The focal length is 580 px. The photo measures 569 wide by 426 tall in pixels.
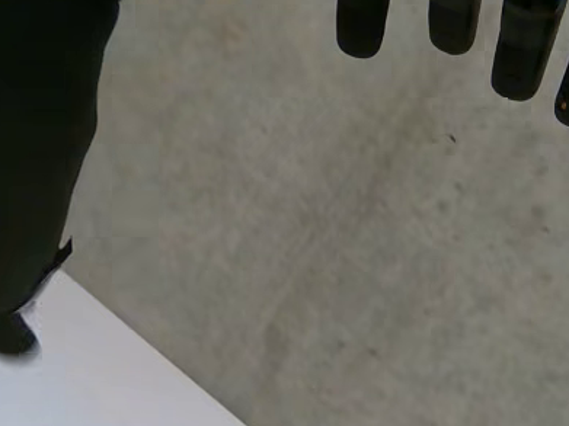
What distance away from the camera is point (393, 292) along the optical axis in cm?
65.2

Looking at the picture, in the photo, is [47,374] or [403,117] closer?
[47,374]

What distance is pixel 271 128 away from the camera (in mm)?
743

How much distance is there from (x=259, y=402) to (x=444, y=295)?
26.2 cm

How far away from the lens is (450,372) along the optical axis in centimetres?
61.3

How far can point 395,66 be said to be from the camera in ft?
2.263

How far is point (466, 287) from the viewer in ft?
2.035

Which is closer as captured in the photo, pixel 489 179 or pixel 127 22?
pixel 489 179

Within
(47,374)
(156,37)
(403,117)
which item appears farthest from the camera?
(156,37)

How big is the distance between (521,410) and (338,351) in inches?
8.45

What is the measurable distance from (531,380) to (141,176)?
0.559 m

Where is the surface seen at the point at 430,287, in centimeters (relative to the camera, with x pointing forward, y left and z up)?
(63.6, -16.5, -8.4)

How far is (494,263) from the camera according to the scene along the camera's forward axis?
61.2 centimetres

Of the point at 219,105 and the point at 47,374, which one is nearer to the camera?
the point at 47,374

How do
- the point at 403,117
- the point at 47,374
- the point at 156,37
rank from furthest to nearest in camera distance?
the point at 156,37
the point at 403,117
the point at 47,374

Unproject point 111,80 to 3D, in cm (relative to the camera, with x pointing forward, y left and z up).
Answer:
(85.3, 24.3, 18.6)

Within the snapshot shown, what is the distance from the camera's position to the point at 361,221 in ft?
2.228

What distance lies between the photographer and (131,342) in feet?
2.432

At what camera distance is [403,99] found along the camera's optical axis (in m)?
0.680

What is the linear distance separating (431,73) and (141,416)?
0.497m

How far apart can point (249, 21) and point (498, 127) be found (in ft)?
1.161

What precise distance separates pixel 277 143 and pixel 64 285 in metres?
0.348

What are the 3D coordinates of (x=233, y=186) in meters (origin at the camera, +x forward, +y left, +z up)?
(0.753, 0.064, 0.033)
